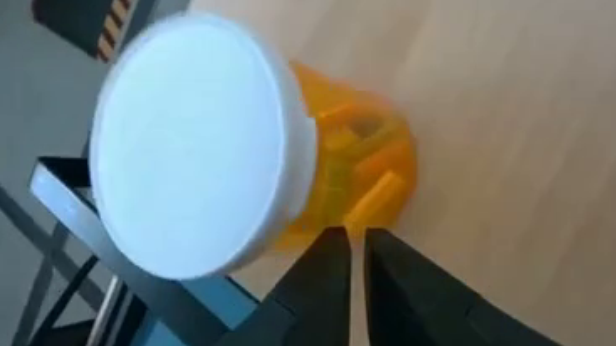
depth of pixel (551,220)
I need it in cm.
12.2cm
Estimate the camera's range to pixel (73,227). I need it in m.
0.157m
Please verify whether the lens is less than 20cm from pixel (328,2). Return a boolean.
true
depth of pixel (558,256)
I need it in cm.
12.1cm
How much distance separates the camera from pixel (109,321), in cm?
39.0cm
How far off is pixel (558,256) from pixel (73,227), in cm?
12.8cm
